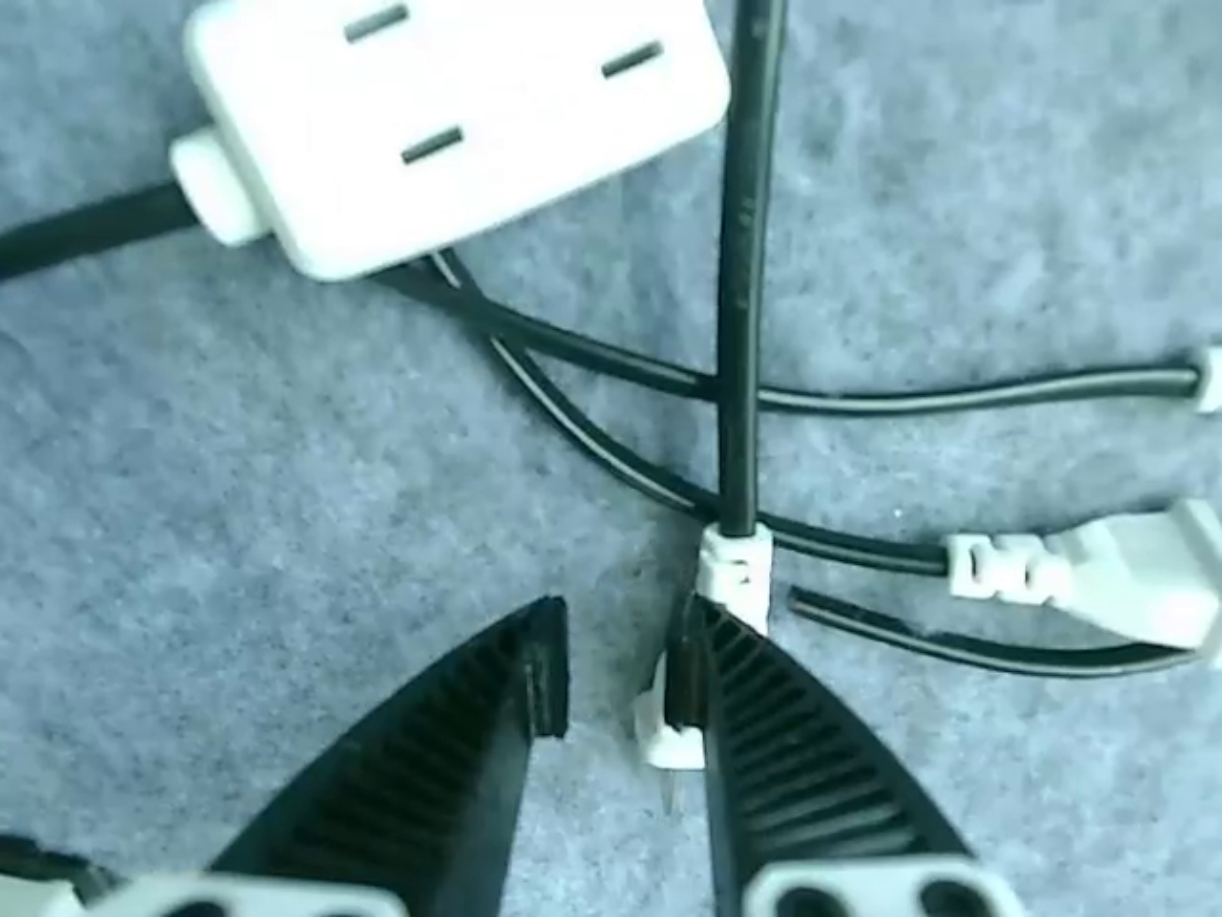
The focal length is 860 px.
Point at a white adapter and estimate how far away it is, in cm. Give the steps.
Pixel: (388, 128)
Edges: (178, 140), (684, 140)
Apparent size = 684 - 178 = 506 px
Real size ~ 5.2 cm
Depth = focal length * real size / apparent size = 860 * 5.2 / 506 = 8.8 cm
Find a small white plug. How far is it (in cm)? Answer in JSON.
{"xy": [1138, 574], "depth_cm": 11.9}
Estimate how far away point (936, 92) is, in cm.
10.7
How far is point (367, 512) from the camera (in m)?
0.126
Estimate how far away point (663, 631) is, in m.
0.136
